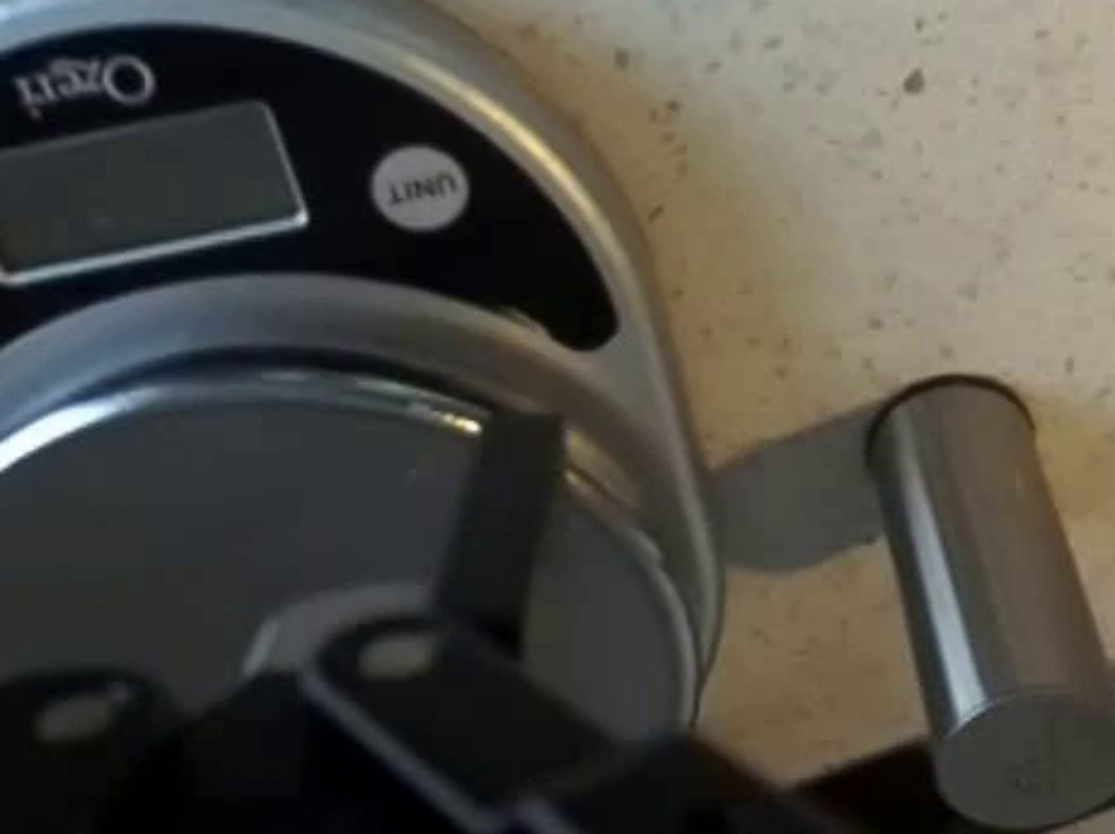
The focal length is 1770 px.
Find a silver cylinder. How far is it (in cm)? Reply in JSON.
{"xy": [1036, 738], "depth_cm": 29.3}
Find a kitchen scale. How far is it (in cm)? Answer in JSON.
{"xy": [197, 235], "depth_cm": 28.8}
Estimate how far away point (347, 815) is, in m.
0.112
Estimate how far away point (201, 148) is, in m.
0.280
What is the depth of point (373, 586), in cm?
30.9
